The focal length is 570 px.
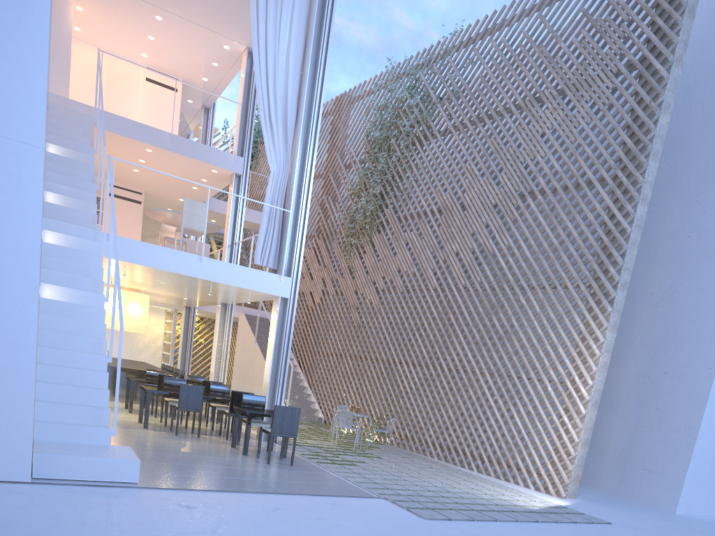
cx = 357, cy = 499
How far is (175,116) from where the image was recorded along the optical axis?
6833 millimetres

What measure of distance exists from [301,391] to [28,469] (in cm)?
546

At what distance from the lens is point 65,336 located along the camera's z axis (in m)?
3.37

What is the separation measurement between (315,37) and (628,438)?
4.21 metres

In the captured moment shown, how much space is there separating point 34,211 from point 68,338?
1126mm

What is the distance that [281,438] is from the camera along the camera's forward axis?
5427 millimetres

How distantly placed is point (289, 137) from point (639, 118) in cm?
265

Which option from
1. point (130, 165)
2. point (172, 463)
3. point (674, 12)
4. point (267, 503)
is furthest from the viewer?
point (130, 165)

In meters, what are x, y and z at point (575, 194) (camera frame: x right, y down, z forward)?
(1.73, -2.41, 4.55)

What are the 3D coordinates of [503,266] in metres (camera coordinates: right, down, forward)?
(1.31, -2.07, 5.13)

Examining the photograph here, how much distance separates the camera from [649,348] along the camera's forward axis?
5110 mm

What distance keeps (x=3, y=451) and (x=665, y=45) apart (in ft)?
16.5

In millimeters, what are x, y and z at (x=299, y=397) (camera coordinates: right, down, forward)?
(-771, -1358, 7687)

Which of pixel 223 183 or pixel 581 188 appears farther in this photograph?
pixel 223 183

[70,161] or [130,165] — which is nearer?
[70,161]

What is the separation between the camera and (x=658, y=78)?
4102mm

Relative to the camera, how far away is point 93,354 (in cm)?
336

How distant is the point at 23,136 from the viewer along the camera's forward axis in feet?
7.43

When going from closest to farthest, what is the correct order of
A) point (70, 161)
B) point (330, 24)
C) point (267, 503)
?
point (267, 503)
point (330, 24)
point (70, 161)

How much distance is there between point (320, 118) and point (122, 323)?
2.77 metres

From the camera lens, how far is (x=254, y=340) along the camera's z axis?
26.3ft

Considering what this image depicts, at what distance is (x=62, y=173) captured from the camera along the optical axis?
4.64m

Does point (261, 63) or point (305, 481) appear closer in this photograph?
point (305, 481)
